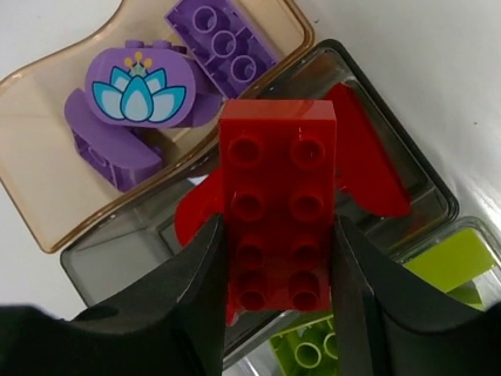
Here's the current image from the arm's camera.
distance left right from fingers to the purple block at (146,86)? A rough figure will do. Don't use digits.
left: sixty-six millimetres
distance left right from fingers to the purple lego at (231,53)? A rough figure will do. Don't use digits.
left: twenty-four millimetres
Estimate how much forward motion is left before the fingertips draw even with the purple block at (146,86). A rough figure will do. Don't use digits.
ninety-three millimetres
